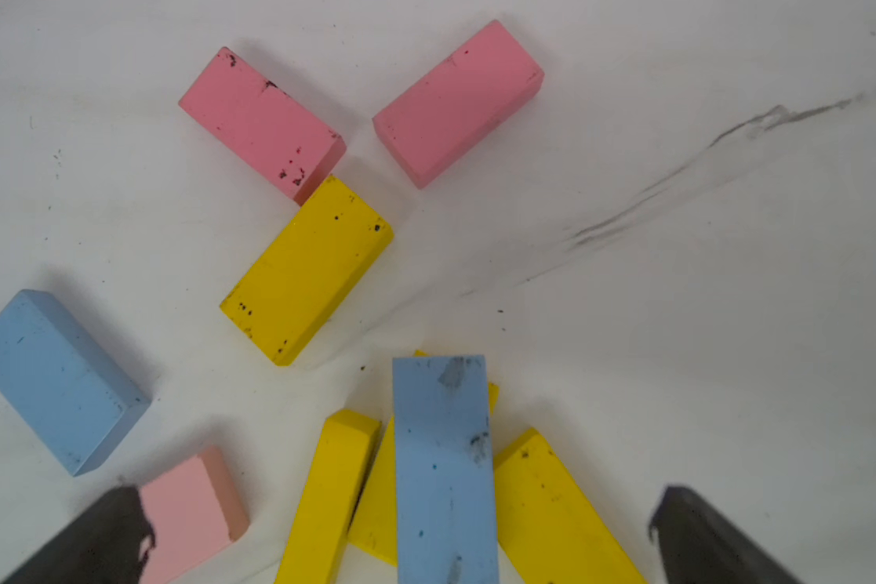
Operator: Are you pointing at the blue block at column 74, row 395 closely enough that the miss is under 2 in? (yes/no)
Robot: No
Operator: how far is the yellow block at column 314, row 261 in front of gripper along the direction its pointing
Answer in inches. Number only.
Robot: 3.9
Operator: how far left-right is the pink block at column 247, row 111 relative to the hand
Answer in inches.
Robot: 2.3 left
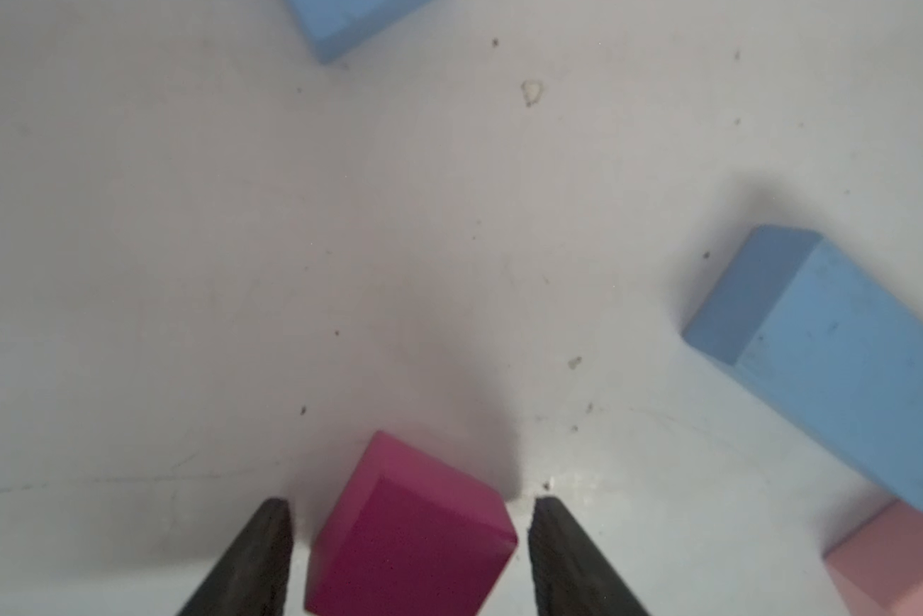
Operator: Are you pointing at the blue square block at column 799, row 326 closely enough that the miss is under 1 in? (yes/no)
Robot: No
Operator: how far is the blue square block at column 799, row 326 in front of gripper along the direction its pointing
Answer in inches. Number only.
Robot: 0.4
